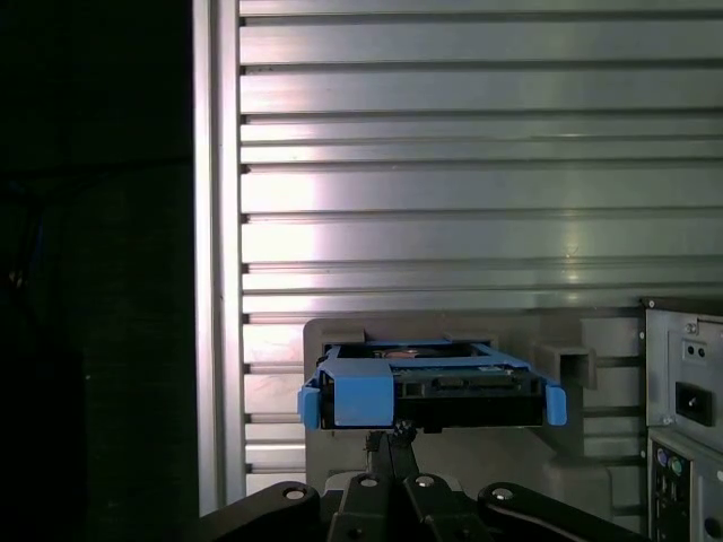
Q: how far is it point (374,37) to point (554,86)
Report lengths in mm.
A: 148
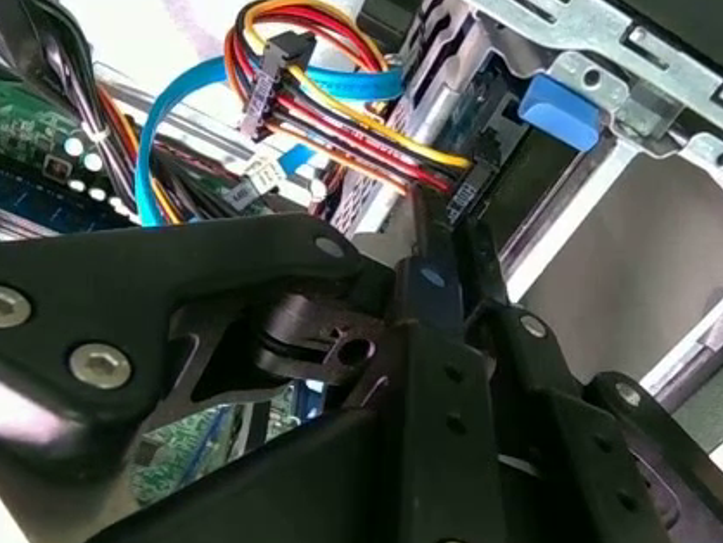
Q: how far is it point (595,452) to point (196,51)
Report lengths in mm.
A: 256
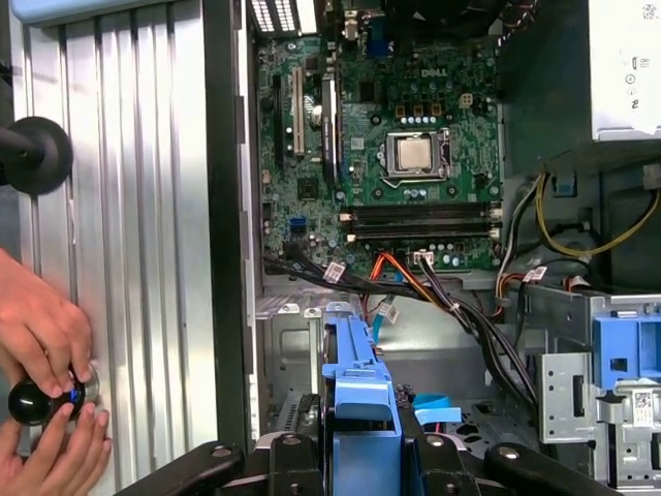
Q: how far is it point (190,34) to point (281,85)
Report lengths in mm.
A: 121
